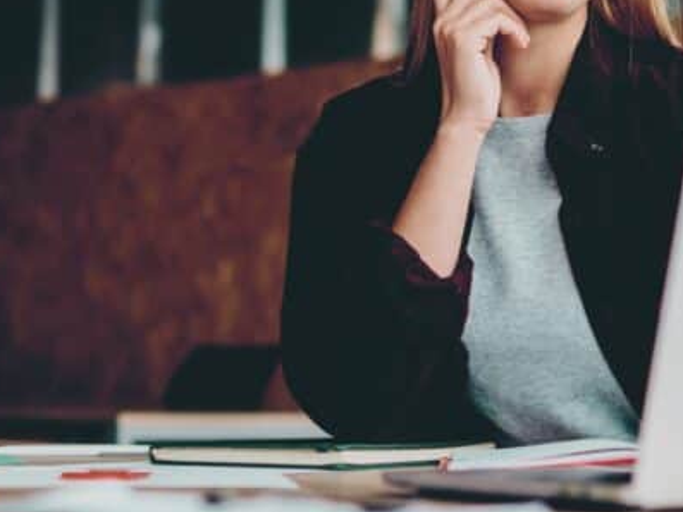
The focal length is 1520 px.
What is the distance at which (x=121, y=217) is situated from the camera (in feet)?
26.4

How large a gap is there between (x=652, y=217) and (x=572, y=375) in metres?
0.19

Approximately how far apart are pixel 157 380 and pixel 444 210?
631 cm

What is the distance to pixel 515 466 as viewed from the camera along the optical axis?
3.62ft

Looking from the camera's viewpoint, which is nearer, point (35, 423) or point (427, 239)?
point (427, 239)

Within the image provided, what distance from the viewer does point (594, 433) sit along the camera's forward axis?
1582 millimetres

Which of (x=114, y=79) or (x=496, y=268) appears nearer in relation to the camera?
(x=496, y=268)

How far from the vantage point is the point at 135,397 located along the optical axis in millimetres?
7761

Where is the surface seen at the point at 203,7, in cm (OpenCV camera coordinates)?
(-78, -141, 860)

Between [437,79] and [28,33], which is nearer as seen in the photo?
[437,79]

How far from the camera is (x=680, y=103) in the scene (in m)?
1.72

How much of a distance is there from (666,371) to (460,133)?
0.72 meters

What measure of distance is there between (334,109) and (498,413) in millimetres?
441

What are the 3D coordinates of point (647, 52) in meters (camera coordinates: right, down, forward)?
(0.37, -0.24, 1.79)

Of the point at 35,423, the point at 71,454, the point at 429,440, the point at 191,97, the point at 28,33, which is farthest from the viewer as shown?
the point at 28,33

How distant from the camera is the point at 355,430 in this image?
164 cm

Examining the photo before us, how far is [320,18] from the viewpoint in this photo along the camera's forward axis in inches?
322

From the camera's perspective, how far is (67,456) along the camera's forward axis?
1305 millimetres

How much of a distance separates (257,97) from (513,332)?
6.05 m

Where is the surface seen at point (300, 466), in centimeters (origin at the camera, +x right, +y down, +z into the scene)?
(-3, 16, 120)

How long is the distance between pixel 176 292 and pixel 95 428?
3.51 metres

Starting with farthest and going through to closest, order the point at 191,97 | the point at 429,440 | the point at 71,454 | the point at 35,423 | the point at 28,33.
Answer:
the point at 28,33
the point at 191,97
the point at 35,423
the point at 429,440
the point at 71,454

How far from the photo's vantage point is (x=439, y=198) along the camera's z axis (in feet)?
4.93
